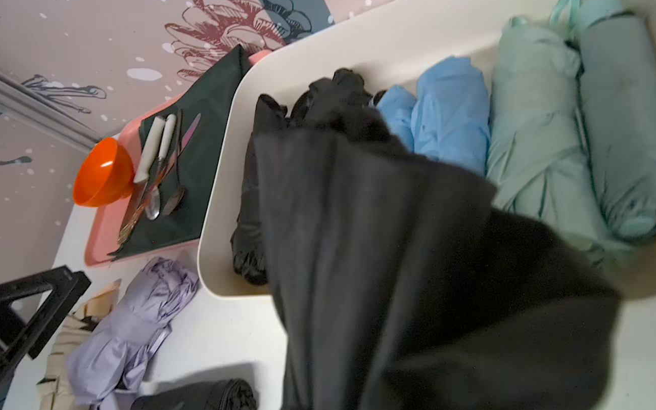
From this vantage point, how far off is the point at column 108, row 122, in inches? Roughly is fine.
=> That's 30 inches.
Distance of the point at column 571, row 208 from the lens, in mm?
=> Roughly 195 millimetres.
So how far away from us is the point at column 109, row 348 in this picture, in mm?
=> Approximately 389 millimetres.
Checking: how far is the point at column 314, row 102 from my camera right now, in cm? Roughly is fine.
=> The camera is 34 centimetres from the point at column 314, row 102.
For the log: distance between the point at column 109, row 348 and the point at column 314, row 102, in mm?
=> ~341 millimetres
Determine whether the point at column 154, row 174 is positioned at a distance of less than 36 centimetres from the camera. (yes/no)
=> No
